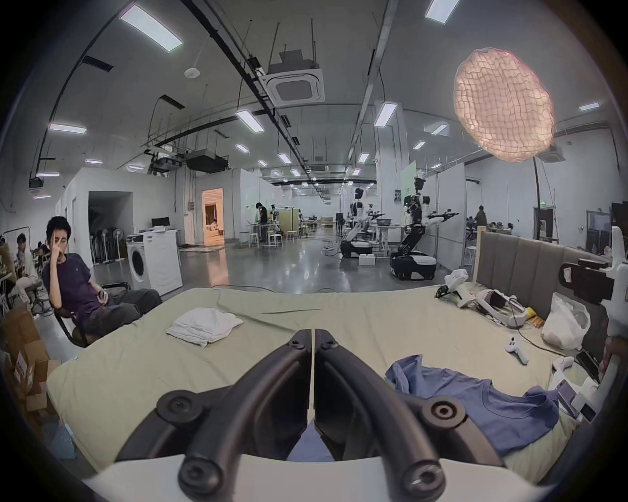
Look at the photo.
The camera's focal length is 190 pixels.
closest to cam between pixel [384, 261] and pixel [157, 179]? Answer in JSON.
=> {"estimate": "pixel [384, 261]"}
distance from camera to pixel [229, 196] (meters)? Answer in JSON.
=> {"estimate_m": 6.53}
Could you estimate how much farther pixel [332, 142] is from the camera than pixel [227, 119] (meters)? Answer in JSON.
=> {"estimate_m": 3.25}
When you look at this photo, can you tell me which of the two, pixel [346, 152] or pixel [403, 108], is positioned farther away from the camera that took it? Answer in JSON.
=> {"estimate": "pixel [346, 152]"}
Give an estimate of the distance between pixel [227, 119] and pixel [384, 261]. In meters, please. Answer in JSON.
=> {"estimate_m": 5.16}
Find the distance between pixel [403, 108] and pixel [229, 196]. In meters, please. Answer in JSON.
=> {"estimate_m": 7.15}
